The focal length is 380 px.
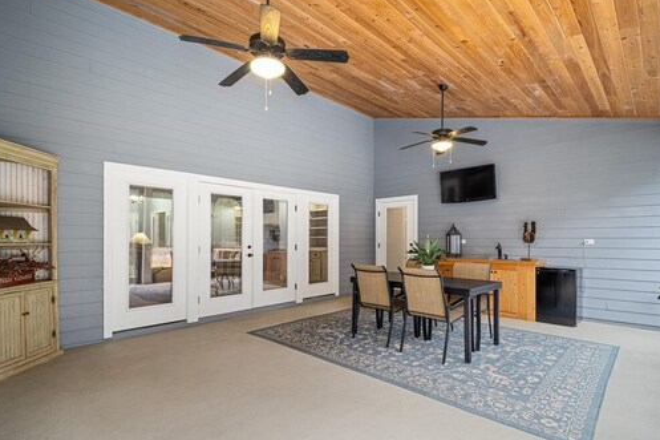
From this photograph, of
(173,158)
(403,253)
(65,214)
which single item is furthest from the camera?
(403,253)

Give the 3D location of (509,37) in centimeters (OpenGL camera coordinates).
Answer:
(161, 162, -349)

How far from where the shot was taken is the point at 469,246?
6672 mm

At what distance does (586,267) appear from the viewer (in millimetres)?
5464

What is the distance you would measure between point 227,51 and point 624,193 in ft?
19.2

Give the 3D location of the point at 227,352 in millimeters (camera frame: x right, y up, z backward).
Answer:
(-1085, -1415, -3927)

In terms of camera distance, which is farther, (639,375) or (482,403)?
(639,375)

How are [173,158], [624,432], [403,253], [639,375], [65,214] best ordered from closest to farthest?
[624,432]
[639,375]
[65,214]
[173,158]
[403,253]

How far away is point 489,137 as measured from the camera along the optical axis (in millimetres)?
6554

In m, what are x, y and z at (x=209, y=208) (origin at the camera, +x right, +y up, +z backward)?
(-1.74, 0.16, -5.48)

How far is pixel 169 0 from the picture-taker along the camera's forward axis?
166 inches

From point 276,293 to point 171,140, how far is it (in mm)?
2876

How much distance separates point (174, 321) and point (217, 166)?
2242 millimetres

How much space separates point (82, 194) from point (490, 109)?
572 centimetres

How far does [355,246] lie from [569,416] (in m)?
5.55

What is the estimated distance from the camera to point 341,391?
2920 millimetres

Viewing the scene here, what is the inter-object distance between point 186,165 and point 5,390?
3.16 meters

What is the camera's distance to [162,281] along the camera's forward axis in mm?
4952

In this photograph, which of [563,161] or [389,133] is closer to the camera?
[563,161]

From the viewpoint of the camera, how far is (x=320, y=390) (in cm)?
295

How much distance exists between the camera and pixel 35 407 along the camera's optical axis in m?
2.63

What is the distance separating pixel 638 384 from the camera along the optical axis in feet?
9.87

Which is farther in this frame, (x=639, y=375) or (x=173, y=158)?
(x=173, y=158)
